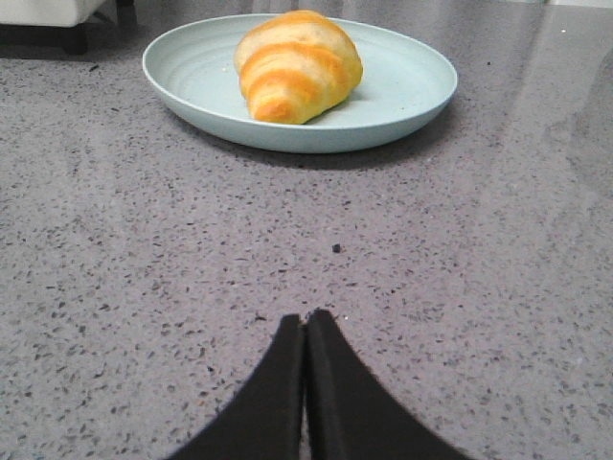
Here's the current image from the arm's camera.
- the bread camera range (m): 0.28
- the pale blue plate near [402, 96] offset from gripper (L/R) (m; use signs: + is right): 0.07
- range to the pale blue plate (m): 0.33
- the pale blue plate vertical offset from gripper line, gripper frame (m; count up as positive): 0.04
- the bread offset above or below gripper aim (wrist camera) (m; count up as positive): 0.06
